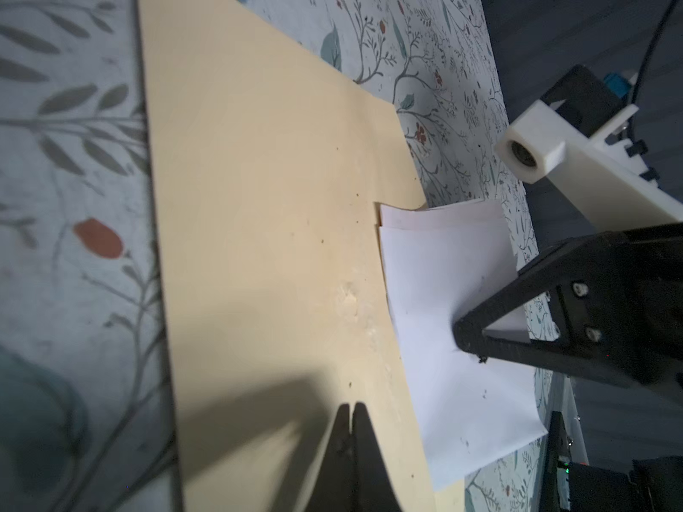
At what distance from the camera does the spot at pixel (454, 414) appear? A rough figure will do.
0.15 metres

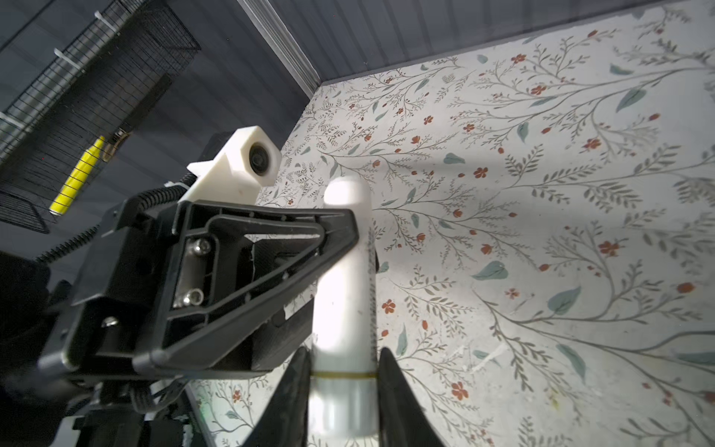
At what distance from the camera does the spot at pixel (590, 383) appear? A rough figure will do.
0.19 metres

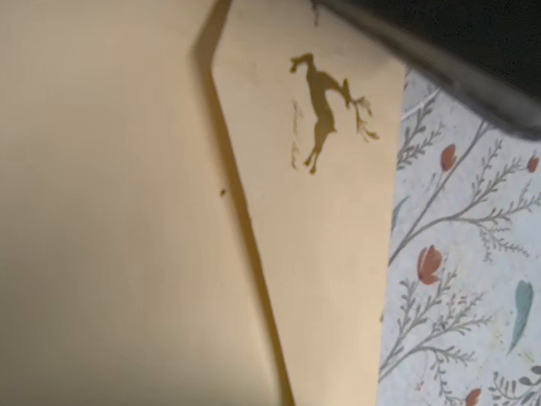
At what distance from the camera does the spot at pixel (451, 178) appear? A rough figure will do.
0.13 metres

